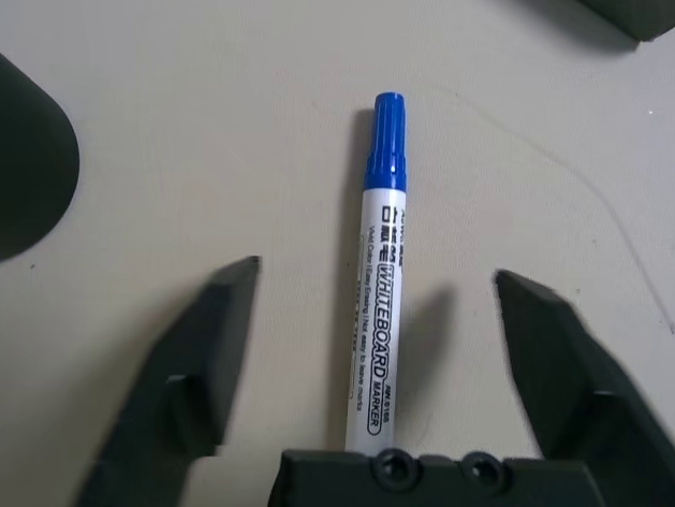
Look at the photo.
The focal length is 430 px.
Pixel (151, 302) has a depth from the camera of 14 centimetres.
The nearer to the camera, of pixel (331, 14) and pixel (660, 446), is pixel (660, 446).
Measured point to point, pixel (58, 295) and the whiteboard marker @ (378, 286) are 10 centimetres apart.
The camera's distance to pixel (381, 274) comes out to 13 centimetres.
The distance from the camera to pixel (355, 114) is 15 centimetres.
